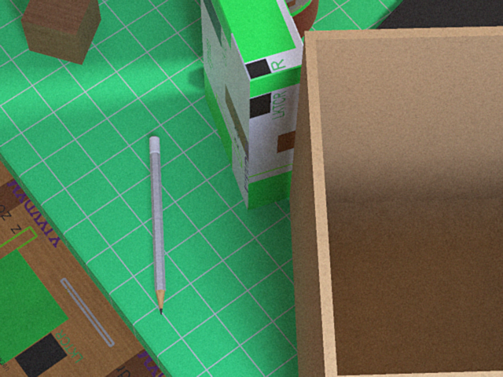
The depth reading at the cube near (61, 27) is 35 inches.
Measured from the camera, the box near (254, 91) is 29 inches away.
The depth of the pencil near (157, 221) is 34 inches.
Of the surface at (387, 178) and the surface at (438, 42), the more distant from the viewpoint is the surface at (387, 178).
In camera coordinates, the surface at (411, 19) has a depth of 37 inches.
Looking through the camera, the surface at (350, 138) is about 31 inches away.
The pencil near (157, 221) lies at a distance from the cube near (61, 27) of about 6 inches.
